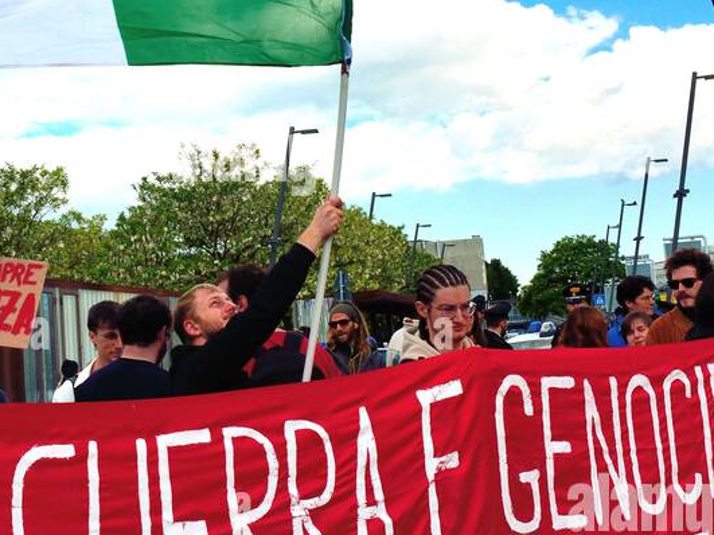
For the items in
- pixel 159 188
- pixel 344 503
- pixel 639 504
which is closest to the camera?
pixel 344 503

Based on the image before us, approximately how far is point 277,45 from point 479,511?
5.49 ft

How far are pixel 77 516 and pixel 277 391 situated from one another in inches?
27.8

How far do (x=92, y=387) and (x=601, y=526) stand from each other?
70.7 inches

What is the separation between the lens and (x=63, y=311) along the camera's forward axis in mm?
18699

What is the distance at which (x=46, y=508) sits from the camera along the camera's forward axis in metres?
3.63

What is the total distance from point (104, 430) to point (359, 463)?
2.64 ft

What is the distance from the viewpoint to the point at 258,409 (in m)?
3.91

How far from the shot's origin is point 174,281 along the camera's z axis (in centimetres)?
5437

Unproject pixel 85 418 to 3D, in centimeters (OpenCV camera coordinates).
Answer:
(-78, 44, 372)

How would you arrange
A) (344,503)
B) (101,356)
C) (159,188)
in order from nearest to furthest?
1. (344,503)
2. (101,356)
3. (159,188)

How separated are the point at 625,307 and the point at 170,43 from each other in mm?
6642

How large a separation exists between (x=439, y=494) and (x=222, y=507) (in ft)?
2.37

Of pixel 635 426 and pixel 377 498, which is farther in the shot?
pixel 635 426

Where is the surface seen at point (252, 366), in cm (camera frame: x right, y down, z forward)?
(-45, 42, 551)

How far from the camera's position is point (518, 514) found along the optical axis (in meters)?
4.35

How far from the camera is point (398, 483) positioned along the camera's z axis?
4.08 meters

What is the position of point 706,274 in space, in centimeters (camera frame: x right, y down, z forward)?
(197, 4, 758)

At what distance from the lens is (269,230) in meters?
55.9

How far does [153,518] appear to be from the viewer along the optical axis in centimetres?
374

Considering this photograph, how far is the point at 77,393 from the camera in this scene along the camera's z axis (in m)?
4.69

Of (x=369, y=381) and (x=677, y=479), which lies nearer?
(x=369, y=381)

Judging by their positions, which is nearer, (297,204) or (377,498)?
(377,498)
